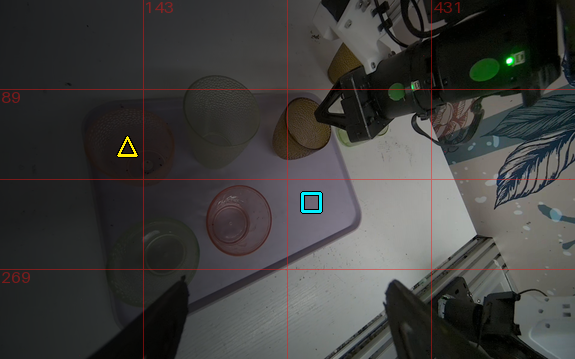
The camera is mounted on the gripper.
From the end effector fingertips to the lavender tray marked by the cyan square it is 271 mm.
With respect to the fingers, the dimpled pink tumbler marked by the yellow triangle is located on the left.
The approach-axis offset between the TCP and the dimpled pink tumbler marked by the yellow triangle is 180 mm.
